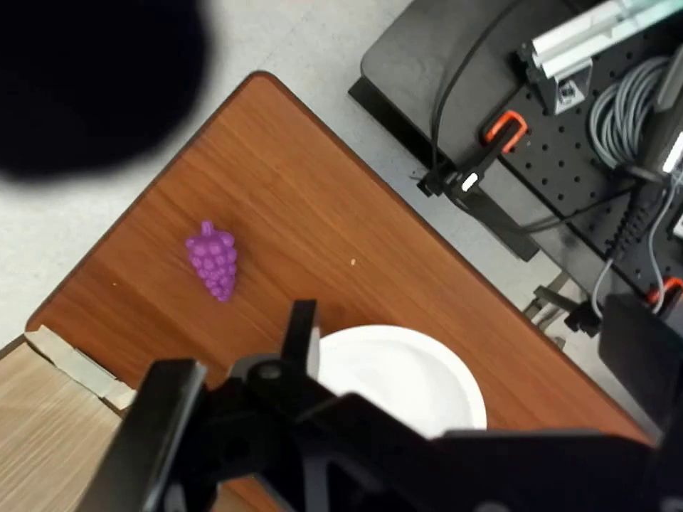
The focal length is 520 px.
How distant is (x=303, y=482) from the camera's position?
100 millimetres

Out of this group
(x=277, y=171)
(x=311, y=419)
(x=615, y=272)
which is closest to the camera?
(x=311, y=419)

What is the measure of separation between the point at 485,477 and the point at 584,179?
55.0 centimetres

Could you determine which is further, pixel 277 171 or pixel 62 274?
pixel 62 274

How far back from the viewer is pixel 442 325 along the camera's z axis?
1.732 ft

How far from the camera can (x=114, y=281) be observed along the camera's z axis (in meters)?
0.51

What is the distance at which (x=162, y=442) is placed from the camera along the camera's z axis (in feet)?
0.30

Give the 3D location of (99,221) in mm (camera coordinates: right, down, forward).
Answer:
(-552, -79, 1233)

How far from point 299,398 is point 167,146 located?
3.973 ft

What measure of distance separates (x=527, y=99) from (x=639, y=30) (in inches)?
4.72

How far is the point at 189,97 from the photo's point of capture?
1.21 meters

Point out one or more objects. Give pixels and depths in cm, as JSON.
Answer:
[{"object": "bowl", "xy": [407, 377], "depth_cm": 51.3}]

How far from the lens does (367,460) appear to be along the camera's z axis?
0.08 metres

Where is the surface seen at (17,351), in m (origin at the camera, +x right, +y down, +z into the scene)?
(-0.298, 0.089, 0.502)

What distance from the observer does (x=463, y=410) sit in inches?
18.93

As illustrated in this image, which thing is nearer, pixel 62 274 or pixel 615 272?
pixel 615 272

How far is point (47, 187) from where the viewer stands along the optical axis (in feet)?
3.99

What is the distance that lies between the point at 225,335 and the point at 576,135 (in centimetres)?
42.1
